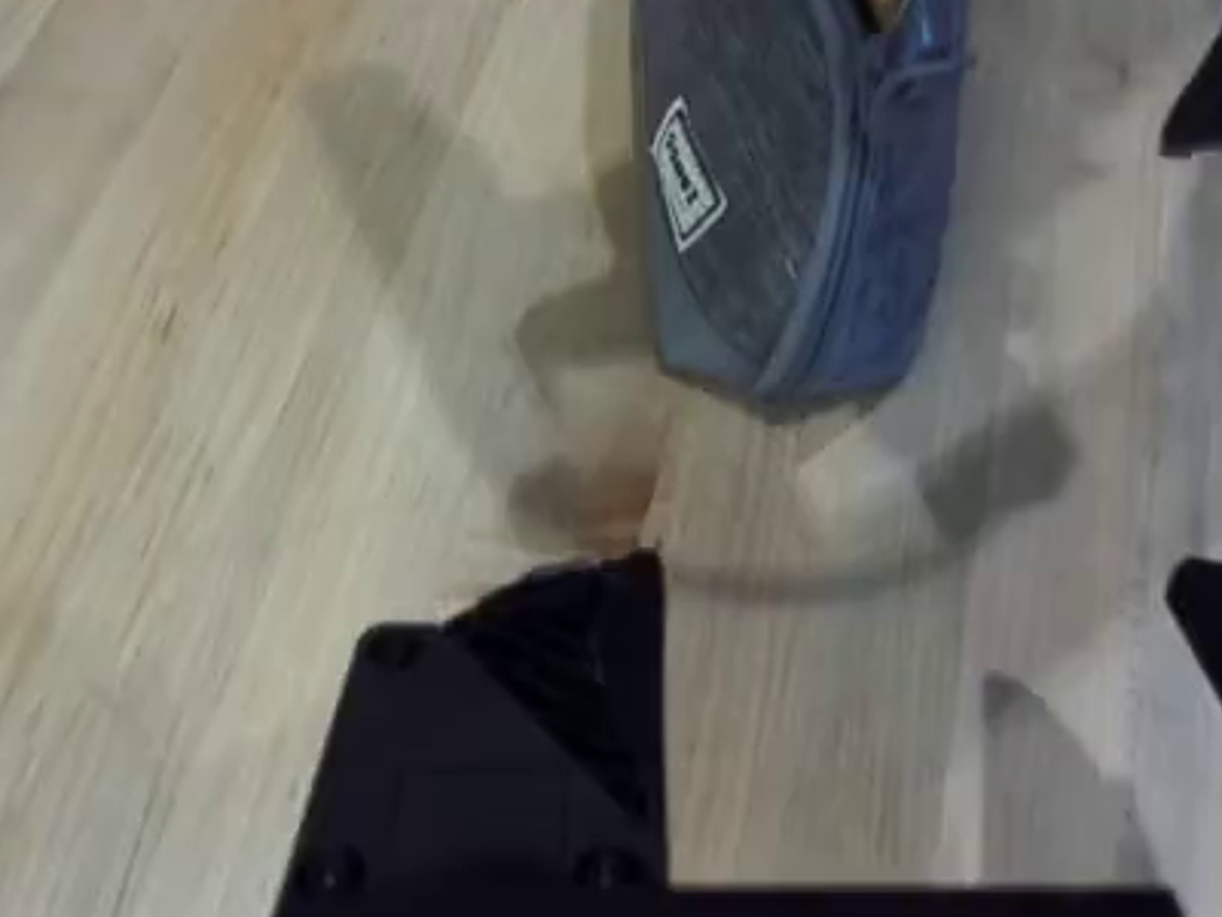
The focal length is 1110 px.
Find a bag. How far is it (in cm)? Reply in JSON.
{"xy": [795, 102], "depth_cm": 26.3}
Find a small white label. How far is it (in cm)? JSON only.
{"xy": [695, 200], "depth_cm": 29.6}
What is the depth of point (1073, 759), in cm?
28.9
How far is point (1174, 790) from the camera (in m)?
0.29
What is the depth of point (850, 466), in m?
0.32
